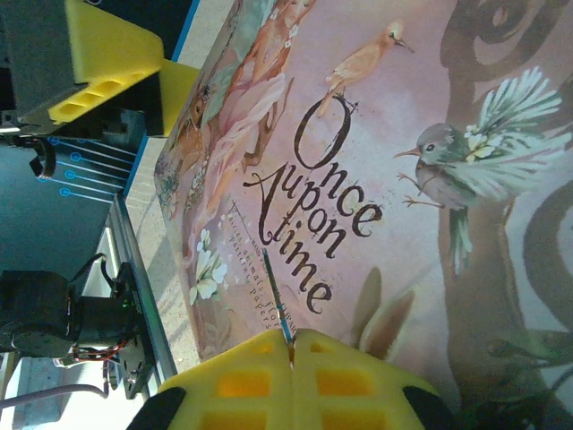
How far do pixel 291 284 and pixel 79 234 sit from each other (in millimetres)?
723

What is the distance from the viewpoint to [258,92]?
0.529 ft

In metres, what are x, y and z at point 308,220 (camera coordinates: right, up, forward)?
(0.007, -0.001, 0.119)

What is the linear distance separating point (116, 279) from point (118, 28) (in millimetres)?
454

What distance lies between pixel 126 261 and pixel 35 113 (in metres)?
0.424

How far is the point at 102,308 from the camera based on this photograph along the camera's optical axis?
430 millimetres

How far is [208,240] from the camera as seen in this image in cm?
17.2

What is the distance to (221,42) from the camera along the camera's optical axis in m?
0.205

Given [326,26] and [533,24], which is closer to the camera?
[533,24]

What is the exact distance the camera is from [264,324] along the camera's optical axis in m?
0.125

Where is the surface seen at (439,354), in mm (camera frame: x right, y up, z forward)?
(33, -30, 76)

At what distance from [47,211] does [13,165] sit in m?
0.101

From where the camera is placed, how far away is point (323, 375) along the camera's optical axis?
71 millimetres

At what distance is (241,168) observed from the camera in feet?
0.527

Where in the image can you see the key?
(284, 324)

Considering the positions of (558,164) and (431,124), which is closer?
(558,164)

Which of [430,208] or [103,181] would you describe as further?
[103,181]

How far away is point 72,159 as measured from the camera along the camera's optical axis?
24.97 inches
